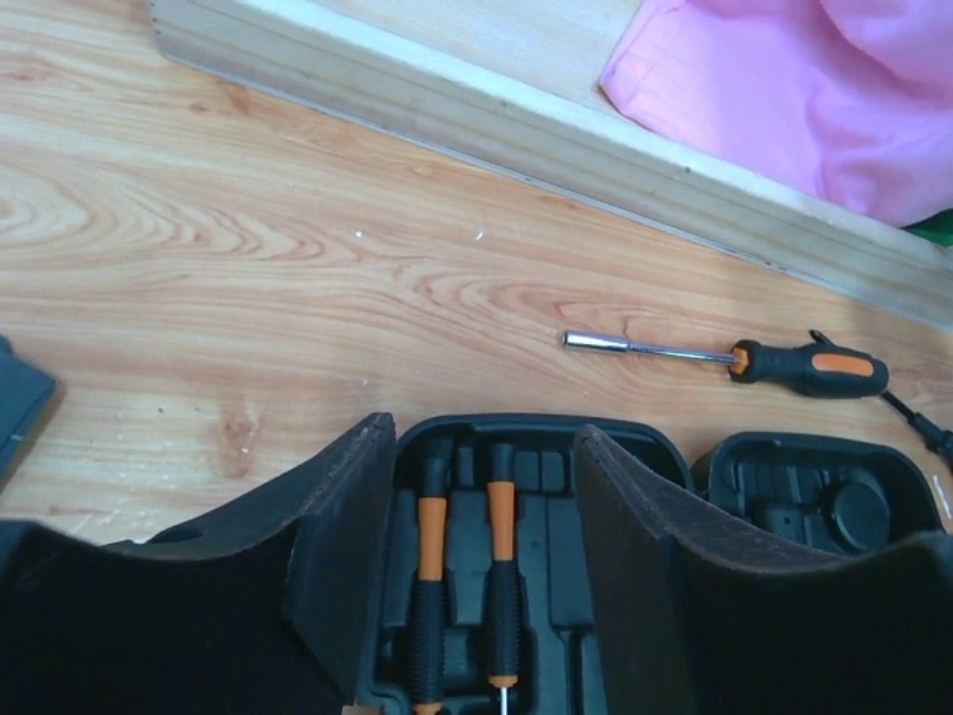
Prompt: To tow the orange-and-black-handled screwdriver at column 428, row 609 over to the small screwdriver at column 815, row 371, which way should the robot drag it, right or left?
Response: Right.

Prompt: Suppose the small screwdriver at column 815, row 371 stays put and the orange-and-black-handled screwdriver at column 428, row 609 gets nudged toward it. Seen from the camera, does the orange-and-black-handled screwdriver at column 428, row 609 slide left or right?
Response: Right.

